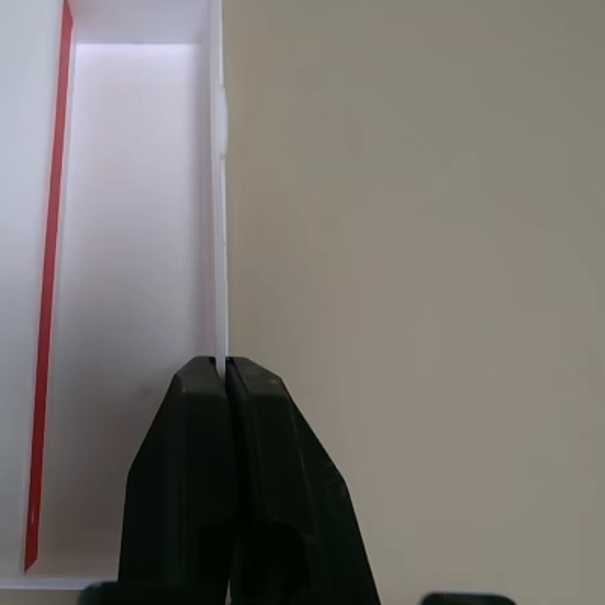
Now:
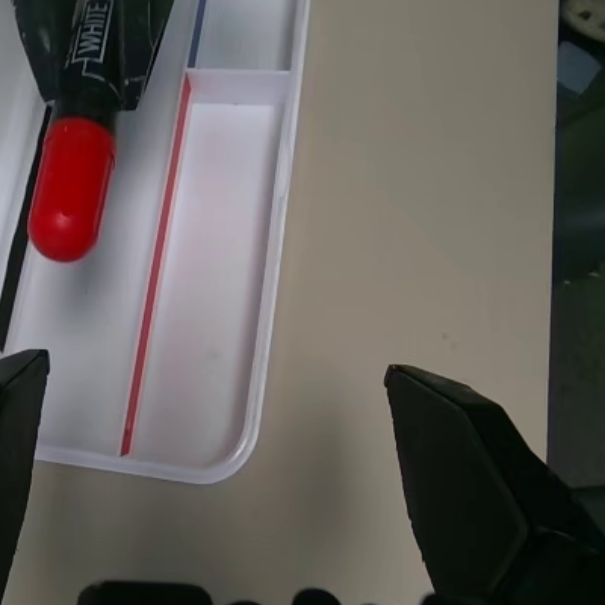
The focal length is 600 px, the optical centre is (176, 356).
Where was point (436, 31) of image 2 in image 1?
out of view
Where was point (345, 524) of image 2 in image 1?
out of view
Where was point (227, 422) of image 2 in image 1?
out of view
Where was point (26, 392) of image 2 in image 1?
on the gripper
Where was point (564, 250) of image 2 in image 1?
out of view
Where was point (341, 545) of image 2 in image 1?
out of view
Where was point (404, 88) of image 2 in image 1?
out of view
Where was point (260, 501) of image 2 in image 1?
out of view
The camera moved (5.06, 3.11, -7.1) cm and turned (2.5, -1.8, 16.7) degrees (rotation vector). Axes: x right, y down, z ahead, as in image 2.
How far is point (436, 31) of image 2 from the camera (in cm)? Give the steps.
Same point in image 1: out of view, so can't triangulate
Depth ≈ 21.0 cm
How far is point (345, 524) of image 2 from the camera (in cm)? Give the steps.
Same point in image 1: out of view, so can't triangulate
Depth ≈ 17.1 cm
